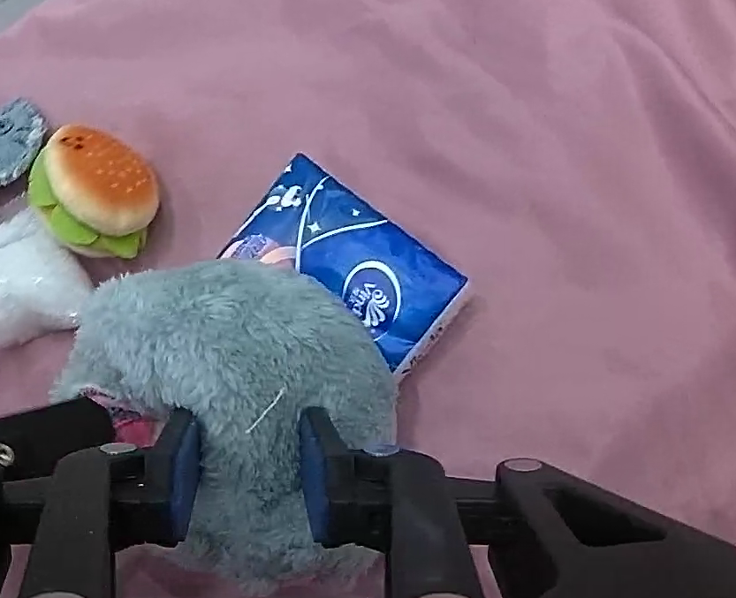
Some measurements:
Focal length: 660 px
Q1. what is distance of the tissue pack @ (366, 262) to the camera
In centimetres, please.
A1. 19.8 cm.

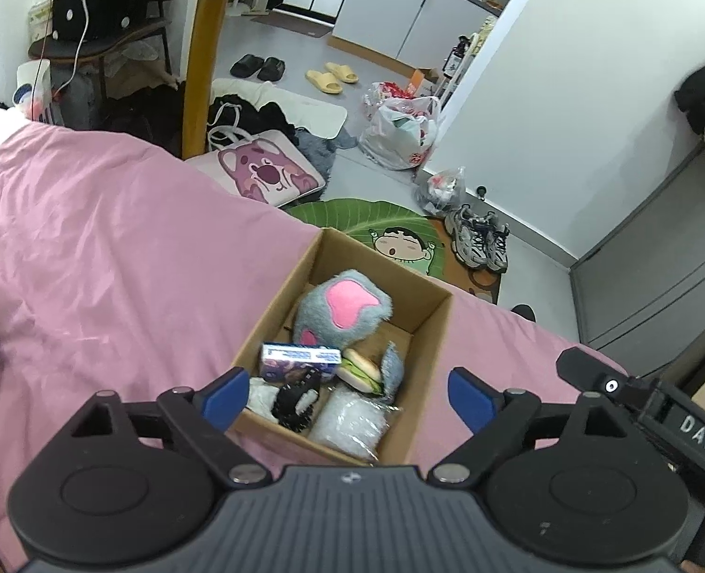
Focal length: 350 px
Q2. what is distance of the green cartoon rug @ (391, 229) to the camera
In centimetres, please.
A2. 118.7 cm.

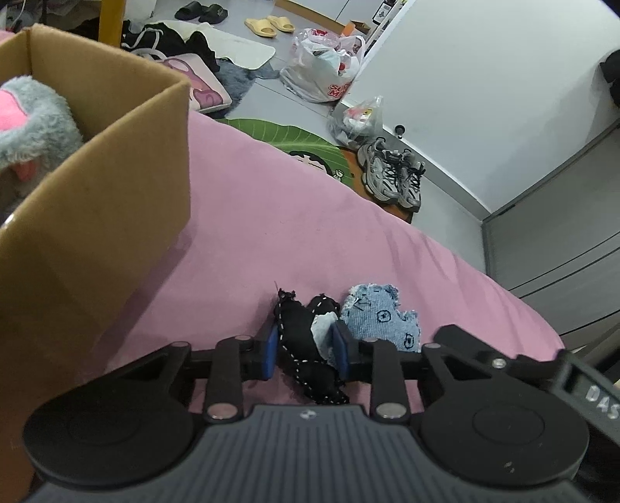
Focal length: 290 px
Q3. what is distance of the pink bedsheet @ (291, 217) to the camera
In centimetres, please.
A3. 19.2 cm.

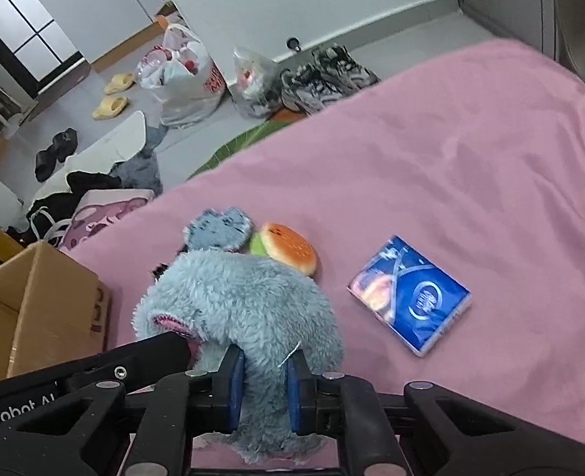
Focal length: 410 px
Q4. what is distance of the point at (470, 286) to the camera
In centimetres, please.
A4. 25.6 cm.

